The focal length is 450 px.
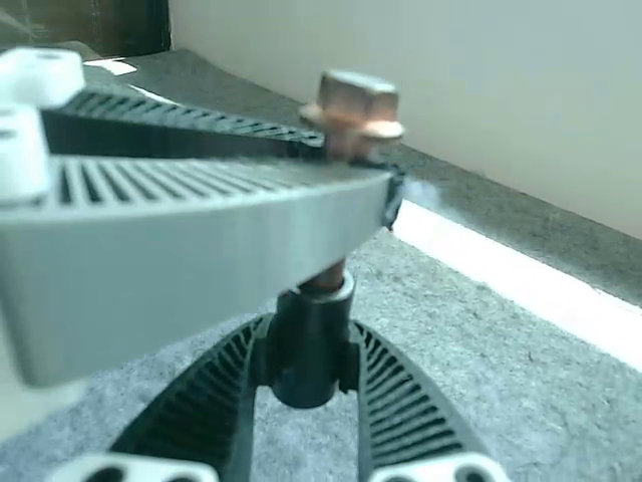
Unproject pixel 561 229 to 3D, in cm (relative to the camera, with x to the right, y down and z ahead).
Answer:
(21.0, -1.1, 41.8)

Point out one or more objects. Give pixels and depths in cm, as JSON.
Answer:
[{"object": "black sleeve", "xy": [305, 346], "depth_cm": 11.1}]

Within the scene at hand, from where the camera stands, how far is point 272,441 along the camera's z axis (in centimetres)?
22.2

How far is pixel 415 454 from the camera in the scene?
0.263 ft

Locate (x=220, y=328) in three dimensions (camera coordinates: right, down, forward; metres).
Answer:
(-0.068, 0.053, 0.275)

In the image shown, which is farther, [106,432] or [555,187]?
[555,187]

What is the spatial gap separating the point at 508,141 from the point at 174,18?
546mm

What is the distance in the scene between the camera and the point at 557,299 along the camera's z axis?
0.336 m

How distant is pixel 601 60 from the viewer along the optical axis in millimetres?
390

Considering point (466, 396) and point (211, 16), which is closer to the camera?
point (466, 396)

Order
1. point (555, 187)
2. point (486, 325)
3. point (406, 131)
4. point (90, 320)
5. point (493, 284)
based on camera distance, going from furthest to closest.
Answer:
point (406, 131) → point (555, 187) → point (493, 284) → point (486, 325) → point (90, 320)

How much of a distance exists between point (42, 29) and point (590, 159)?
0.679 meters

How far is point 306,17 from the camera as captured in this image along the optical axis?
1.816ft

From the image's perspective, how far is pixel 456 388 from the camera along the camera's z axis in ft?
0.855

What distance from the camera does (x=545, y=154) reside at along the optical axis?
17.58 inches

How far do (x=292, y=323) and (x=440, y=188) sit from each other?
0.374 m

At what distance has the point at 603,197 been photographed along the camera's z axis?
429mm

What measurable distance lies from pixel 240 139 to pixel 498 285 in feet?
0.954
